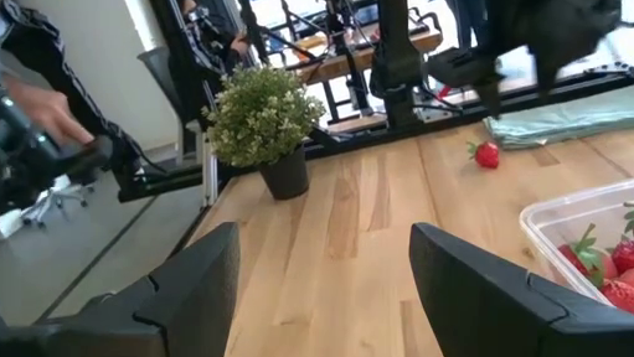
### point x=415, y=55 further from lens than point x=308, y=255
Yes

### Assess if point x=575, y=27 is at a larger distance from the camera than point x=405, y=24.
No

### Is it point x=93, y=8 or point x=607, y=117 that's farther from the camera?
Point x=93, y=8

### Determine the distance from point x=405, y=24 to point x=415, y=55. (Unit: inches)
Approx. 2.3 inches

